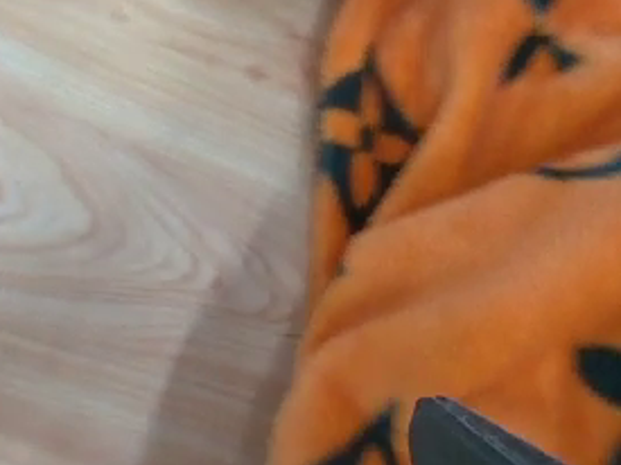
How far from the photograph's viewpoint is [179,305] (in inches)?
10.94

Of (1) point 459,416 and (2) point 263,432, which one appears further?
(2) point 263,432

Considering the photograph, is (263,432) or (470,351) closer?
(470,351)

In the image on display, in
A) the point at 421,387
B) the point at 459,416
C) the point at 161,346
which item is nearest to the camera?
the point at 459,416

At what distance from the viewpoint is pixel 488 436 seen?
124 mm

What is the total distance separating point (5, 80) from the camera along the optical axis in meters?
0.270

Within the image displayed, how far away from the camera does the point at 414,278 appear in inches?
9.74

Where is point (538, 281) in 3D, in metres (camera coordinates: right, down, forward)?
(0.056, 0.013, 0.232)

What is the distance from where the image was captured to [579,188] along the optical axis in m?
0.251

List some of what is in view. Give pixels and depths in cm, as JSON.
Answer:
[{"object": "pillowcase", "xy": [552, 312], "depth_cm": 23.2}]

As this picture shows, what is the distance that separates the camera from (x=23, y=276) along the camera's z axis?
0.855 feet

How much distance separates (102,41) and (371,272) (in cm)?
11.7

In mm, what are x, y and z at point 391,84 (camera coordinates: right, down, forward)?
(26, -49, 307)

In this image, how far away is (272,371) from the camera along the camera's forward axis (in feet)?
0.937

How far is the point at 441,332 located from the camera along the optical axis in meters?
0.231

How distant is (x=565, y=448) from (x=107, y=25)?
0.613 ft

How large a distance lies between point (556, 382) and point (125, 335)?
0.407 ft
